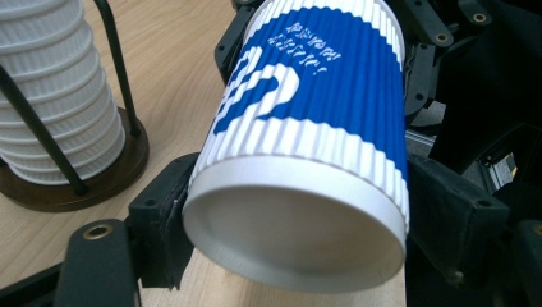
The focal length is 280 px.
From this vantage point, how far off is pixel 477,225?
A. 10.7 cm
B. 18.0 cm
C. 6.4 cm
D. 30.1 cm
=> C
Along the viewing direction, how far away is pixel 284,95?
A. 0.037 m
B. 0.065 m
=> B
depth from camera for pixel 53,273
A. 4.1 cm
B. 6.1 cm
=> B
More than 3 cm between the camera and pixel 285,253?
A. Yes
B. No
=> A
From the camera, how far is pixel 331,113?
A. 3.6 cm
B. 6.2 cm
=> B
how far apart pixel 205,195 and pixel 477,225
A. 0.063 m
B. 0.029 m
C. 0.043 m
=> A
